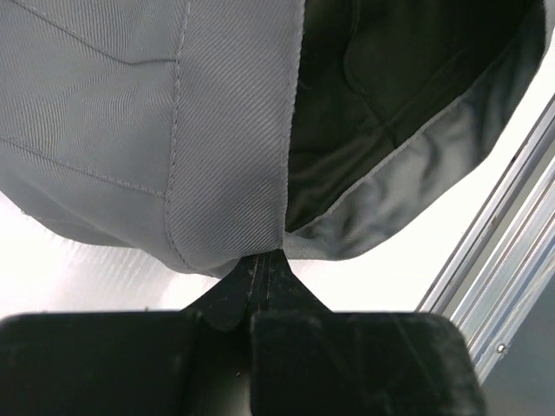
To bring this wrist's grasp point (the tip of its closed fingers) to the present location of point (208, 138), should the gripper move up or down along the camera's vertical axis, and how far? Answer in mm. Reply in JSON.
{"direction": "up", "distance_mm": 39}

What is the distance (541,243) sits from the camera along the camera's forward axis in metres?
0.318

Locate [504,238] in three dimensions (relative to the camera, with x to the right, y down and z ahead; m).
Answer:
(0.199, 0.023, 0.298)

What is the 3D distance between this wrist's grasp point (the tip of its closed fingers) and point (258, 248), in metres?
0.033

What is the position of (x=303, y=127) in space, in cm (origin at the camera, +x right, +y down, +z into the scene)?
(1.7, -6.2, 24.6)

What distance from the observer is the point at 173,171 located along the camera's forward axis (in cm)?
10.9

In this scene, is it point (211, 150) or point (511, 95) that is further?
point (511, 95)

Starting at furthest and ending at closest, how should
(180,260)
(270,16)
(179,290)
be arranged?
1. (179,290)
2. (180,260)
3. (270,16)

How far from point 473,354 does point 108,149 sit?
0.354 m

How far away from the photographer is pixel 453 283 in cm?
28.9

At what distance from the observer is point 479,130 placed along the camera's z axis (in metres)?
0.275

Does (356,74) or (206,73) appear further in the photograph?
(356,74)

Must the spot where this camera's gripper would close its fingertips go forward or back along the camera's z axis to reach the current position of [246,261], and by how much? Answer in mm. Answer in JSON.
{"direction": "back", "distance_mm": 33}

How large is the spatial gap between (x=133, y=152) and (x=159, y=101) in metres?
0.021

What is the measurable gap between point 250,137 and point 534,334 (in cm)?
39.4

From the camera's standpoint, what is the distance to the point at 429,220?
10.33 inches

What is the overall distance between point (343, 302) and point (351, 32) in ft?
0.641

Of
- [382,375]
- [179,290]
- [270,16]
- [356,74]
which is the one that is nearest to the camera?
[382,375]

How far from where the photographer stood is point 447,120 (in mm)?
270

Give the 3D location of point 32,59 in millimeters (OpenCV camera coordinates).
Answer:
(-95, -59, 129)

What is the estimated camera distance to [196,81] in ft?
0.334

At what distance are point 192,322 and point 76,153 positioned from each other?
11.3 centimetres

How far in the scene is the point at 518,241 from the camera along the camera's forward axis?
1.003 ft

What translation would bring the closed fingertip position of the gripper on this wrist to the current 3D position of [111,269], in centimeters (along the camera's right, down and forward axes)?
(-8.8, 1.5, 3.8)

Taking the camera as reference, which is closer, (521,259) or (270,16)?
(270,16)

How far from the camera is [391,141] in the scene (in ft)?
0.881
